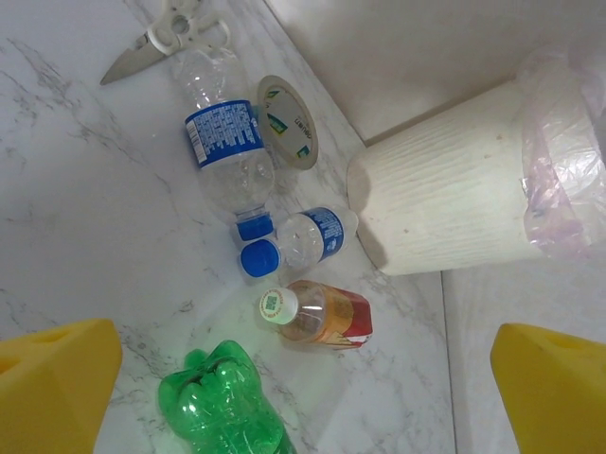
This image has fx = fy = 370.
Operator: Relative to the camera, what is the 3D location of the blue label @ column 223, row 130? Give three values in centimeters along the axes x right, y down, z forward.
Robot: (-6.1, -7.5, 28.9)
